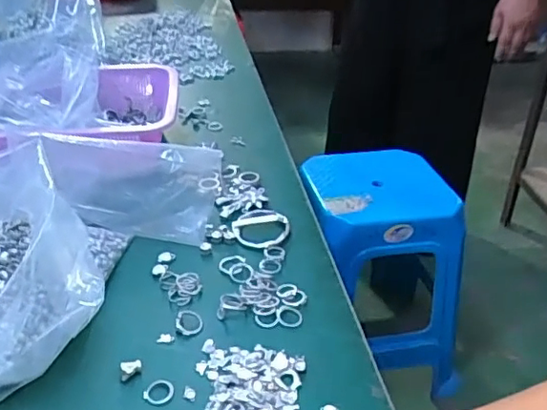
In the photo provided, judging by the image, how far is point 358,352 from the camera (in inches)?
18.09

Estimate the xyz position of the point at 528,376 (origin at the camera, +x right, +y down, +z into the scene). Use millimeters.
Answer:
(589, 396, 1313)

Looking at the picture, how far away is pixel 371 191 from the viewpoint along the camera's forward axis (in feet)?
3.67

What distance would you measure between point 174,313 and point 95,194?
18.4cm

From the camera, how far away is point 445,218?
1.07 m

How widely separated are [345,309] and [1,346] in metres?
0.28

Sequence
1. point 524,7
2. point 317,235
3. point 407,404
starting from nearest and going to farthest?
point 317,235, point 524,7, point 407,404

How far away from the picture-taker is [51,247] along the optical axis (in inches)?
18.01

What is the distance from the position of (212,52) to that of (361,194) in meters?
0.40

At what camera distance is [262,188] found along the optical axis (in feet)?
2.17

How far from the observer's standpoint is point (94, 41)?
853 millimetres

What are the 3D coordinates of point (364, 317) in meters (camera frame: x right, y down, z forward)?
(0.235, 0.290, 1.466)

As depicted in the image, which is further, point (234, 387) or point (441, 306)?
point (441, 306)

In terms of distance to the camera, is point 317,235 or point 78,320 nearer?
point 78,320

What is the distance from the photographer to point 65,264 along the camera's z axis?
0.46m

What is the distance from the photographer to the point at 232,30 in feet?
4.12

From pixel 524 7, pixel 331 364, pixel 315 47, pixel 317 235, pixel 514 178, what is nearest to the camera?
pixel 331 364

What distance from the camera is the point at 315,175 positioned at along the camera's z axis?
3.932 ft

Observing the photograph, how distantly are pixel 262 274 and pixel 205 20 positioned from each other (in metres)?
0.86

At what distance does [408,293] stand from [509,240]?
429 mm

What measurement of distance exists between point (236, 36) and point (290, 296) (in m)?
0.84

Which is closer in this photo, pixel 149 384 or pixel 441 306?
pixel 149 384

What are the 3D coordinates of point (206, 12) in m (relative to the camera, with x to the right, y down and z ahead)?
(-0.150, -0.430, 1.288)
